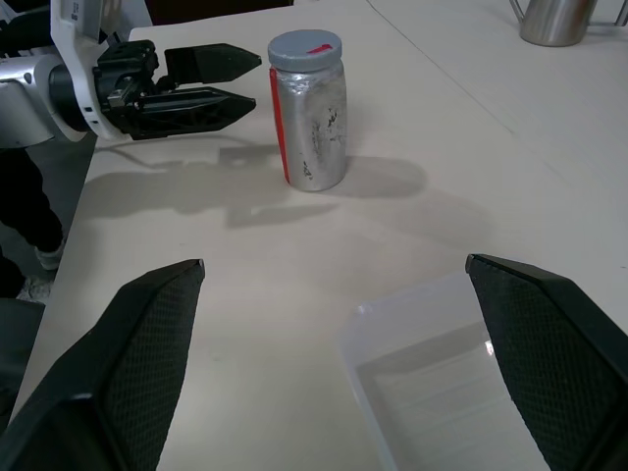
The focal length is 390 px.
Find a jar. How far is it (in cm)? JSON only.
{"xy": [309, 118], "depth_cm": 28.6}
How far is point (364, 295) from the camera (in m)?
0.26
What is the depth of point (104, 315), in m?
0.07
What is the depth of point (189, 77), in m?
0.33
